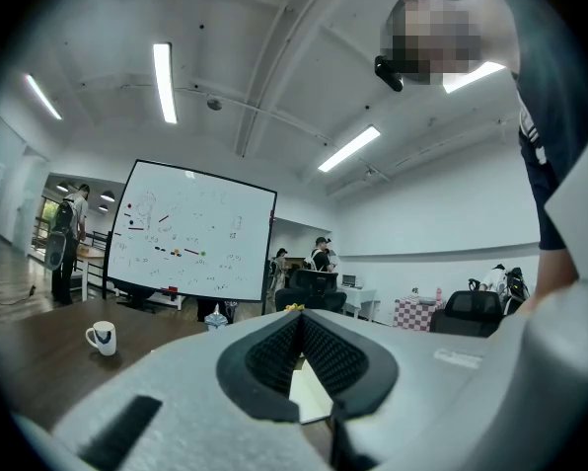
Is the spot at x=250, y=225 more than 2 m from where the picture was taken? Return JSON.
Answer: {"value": false}
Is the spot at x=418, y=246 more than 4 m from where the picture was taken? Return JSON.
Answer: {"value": false}
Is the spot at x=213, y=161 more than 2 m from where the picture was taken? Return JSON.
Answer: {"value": true}
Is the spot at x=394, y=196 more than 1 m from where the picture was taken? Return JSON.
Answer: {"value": true}
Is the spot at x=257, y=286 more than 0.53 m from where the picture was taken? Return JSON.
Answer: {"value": true}
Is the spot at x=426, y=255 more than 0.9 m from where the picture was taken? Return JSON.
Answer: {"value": true}
